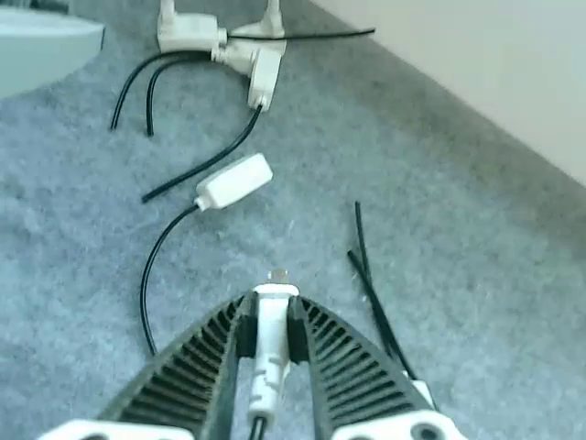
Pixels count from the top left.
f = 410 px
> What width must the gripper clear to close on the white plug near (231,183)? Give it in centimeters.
2 centimeters
